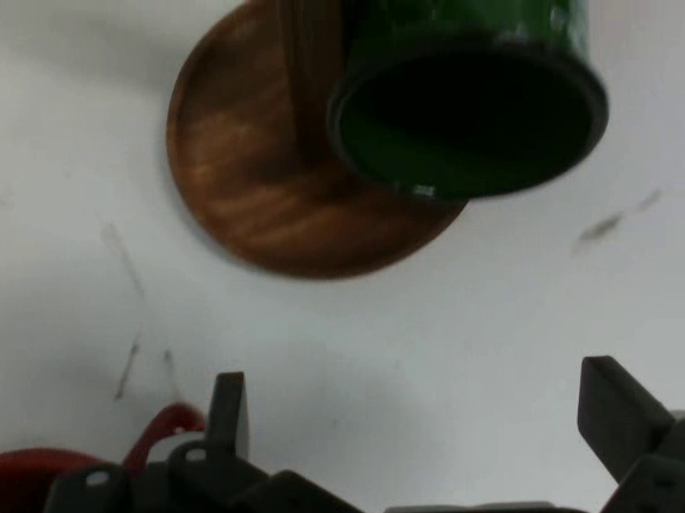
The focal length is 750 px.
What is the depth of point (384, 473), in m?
0.296
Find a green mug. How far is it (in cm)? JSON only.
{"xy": [464, 99], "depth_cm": 27.5}
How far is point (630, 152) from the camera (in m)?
0.322
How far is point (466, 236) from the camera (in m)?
0.316
